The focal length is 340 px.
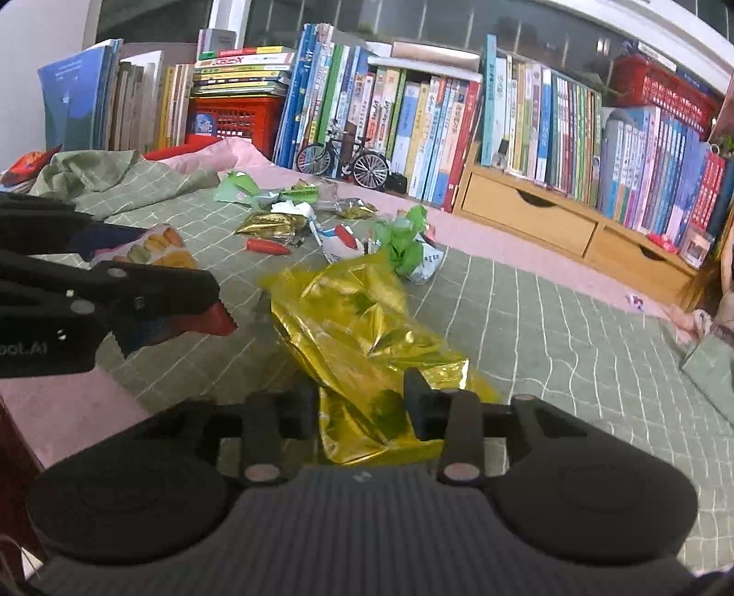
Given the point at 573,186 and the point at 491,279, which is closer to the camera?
the point at 491,279

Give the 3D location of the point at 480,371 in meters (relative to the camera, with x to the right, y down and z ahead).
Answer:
(0.085, 0.057, 0.231)

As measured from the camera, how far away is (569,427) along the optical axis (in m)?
0.07

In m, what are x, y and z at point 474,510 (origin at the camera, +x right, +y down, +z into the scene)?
(0.018, 0.036, 0.045)

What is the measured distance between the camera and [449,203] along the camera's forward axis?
0.55 meters

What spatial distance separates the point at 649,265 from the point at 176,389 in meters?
0.67

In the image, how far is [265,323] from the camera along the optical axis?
0.23 metres

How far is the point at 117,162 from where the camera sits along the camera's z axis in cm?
38.9

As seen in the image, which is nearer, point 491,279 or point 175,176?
point 491,279

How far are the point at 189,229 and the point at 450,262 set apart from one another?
292mm

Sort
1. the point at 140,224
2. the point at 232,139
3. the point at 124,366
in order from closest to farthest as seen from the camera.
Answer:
the point at 124,366 → the point at 140,224 → the point at 232,139

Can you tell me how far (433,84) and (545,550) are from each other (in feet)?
2.02

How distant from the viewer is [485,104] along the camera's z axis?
0.48m

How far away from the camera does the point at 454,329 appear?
0.878ft

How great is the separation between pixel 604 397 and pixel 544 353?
6.8 cm

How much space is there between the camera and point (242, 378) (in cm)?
19.1

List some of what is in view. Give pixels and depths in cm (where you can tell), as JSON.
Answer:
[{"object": "green checked cloth", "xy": [550, 321], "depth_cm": 30.3}, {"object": "yellow foil bag", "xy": [353, 321]}]

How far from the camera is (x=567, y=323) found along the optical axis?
30.4cm
